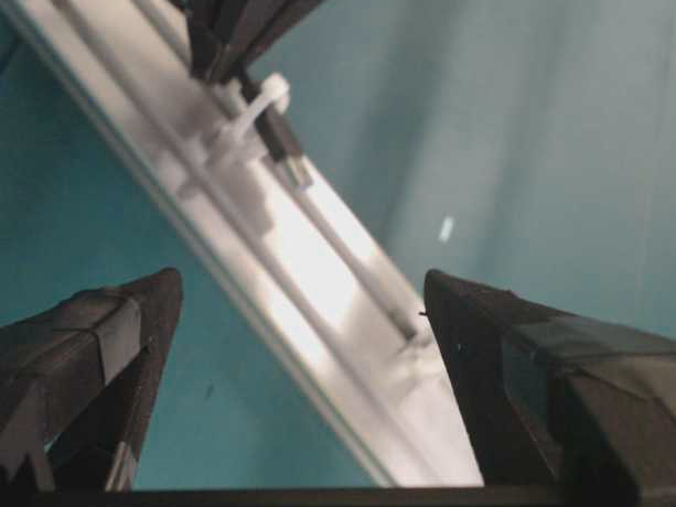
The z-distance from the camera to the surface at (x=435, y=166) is 36 cm.
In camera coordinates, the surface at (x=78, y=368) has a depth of 10 cm.
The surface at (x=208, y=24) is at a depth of 22 cm.
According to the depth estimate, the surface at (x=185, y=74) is 29 cm from the camera.
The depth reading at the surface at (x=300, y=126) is 34 cm.
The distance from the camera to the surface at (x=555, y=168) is 38 cm.
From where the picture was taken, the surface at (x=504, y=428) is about 13 cm away.
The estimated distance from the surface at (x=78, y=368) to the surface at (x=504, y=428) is 8 cm.
